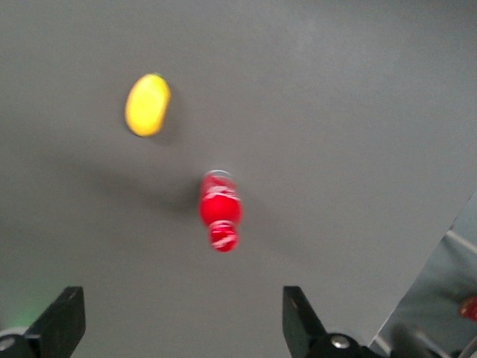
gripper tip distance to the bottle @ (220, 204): 22 centimetres
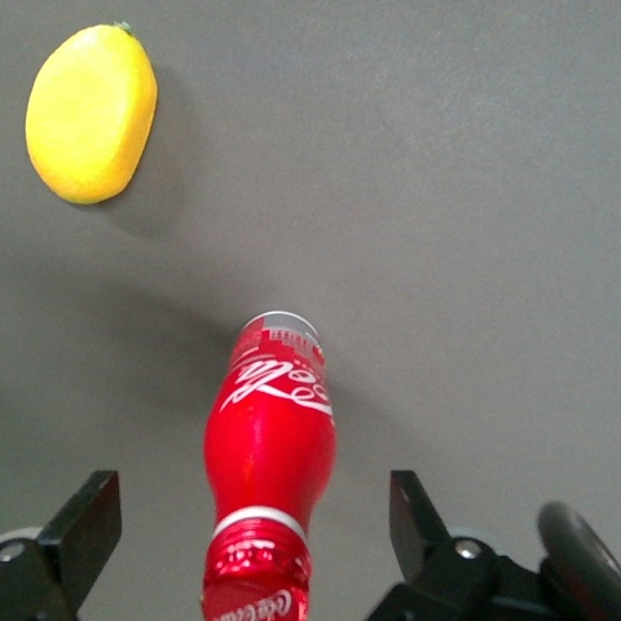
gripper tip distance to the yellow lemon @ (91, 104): 17 centimetres
